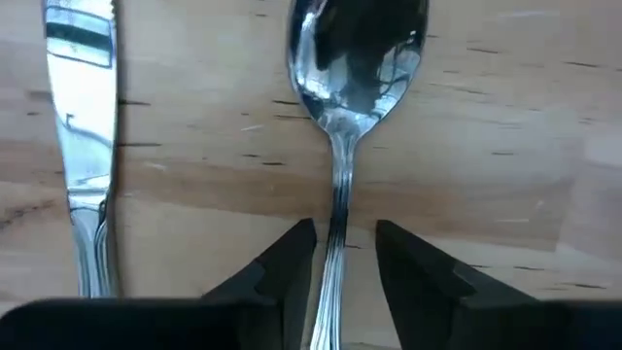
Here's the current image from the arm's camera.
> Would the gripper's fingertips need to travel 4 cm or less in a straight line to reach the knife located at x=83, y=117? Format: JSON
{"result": false}
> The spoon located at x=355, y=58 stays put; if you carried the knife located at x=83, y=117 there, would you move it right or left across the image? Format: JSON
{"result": "right"}
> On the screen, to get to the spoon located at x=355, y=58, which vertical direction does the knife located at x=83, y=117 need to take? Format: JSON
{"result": "up"}
